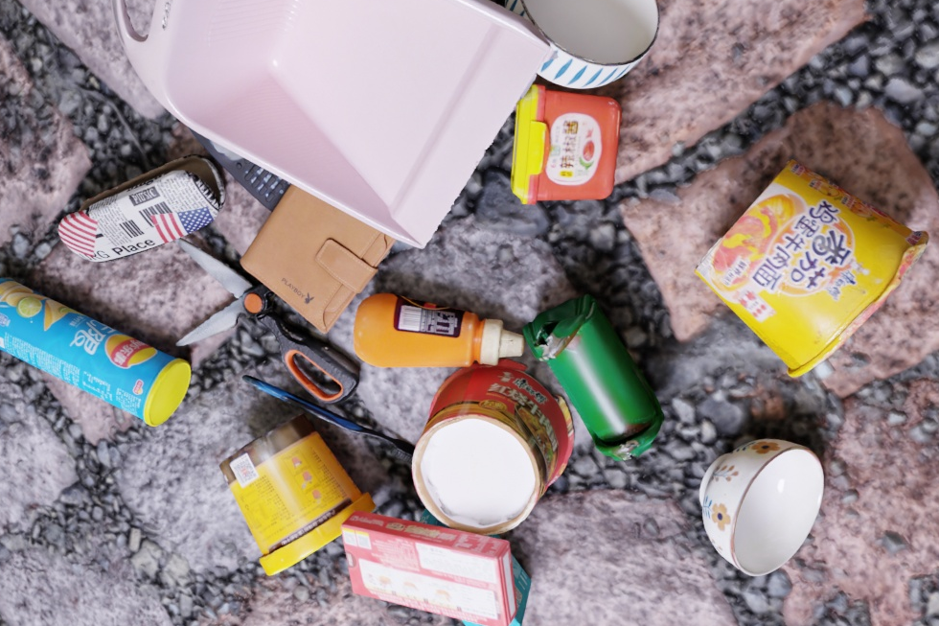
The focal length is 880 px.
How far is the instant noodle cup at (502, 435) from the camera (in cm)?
76.8
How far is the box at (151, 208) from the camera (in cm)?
81.2
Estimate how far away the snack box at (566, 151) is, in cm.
70.0
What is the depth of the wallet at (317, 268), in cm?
77.7
